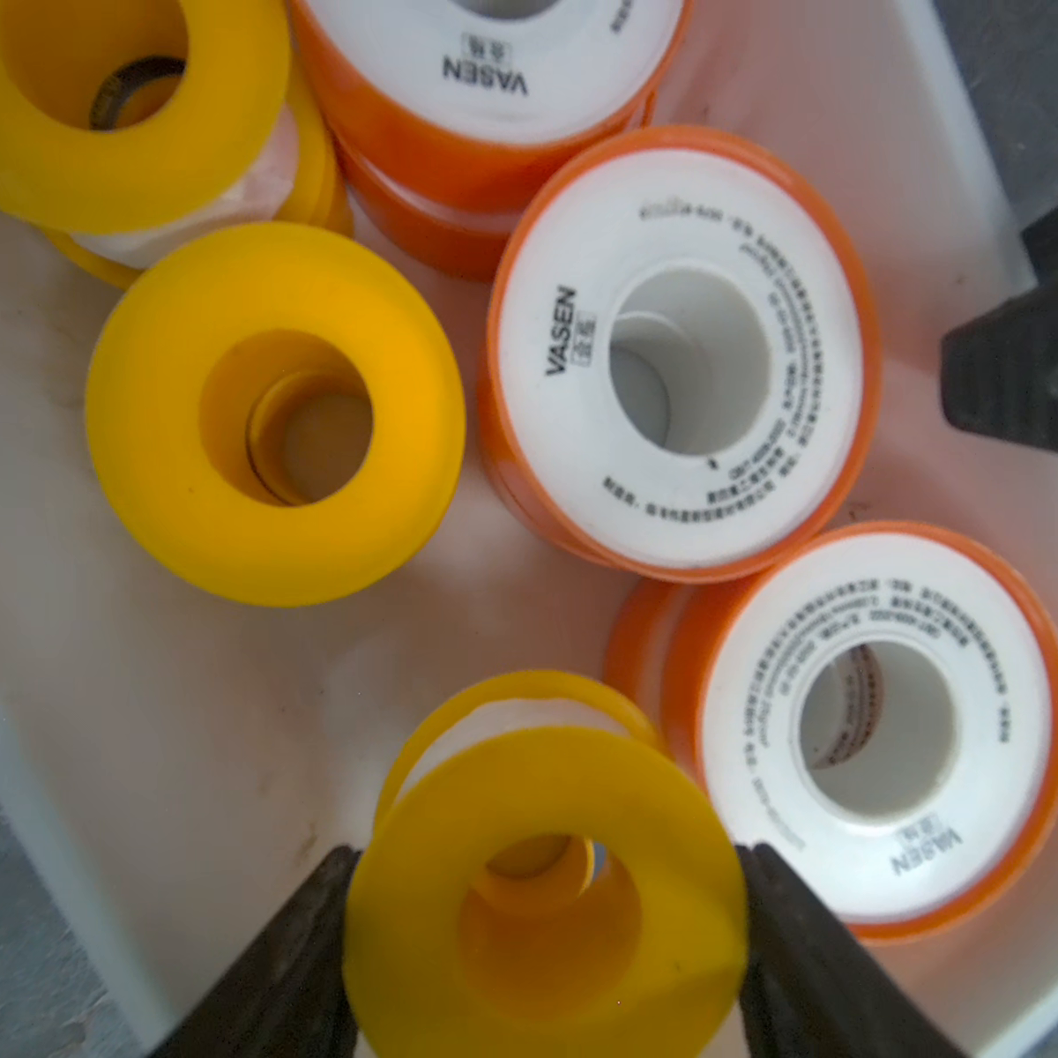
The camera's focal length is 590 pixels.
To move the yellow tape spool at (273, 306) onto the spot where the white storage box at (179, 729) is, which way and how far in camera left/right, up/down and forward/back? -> 1.6 cm left, 6.5 cm down and 0.2 cm forward
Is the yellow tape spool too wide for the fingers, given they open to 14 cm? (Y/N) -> N
